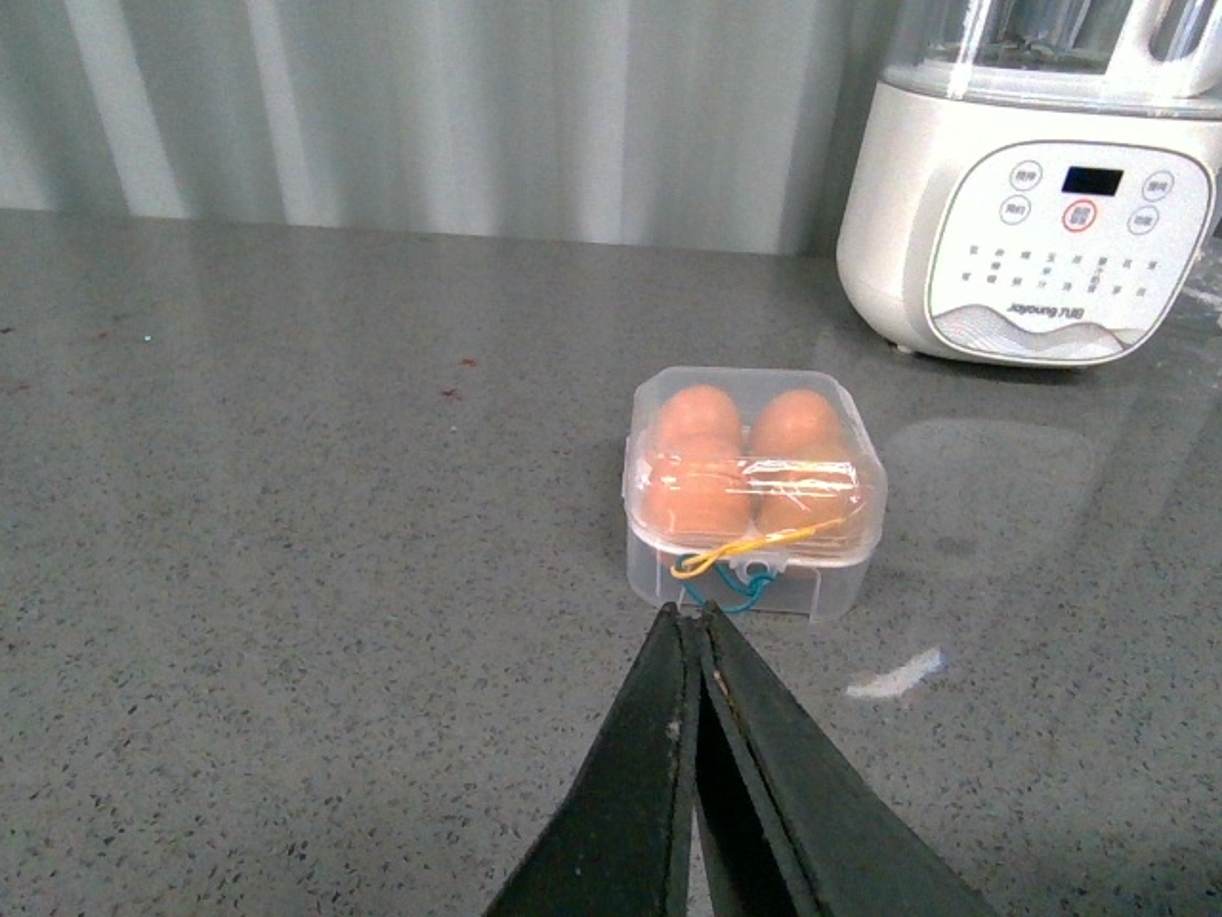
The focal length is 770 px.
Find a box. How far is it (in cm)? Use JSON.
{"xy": [753, 469], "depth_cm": 29.0}
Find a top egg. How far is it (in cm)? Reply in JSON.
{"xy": [701, 409], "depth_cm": 32.6}
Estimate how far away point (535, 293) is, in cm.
61.2
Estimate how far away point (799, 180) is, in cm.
70.1
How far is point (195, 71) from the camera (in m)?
0.67
